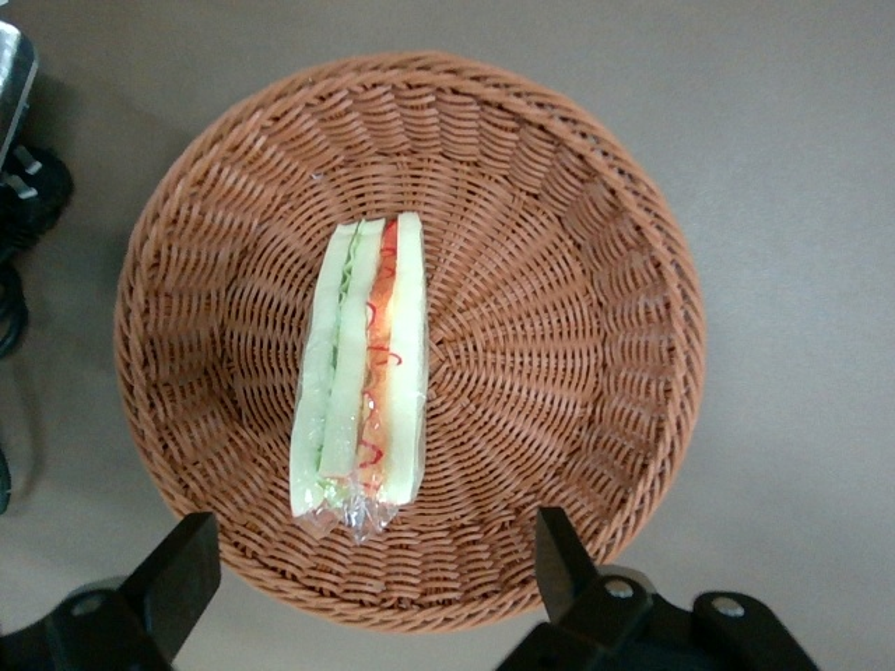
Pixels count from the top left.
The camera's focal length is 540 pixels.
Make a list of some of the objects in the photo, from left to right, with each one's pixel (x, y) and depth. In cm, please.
1. wrapped sandwich: [357, 435], 21.0 cm
2. brown wicker basket: [567, 320], 30.1 cm

